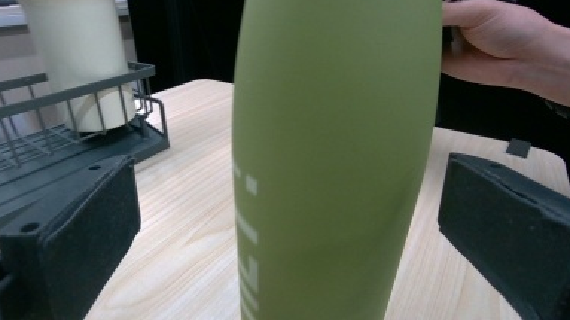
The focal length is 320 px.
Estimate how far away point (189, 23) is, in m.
1.41
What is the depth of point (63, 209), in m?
0.06
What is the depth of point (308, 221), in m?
0.10
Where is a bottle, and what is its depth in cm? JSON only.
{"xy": [335, 134], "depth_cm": 8.7}
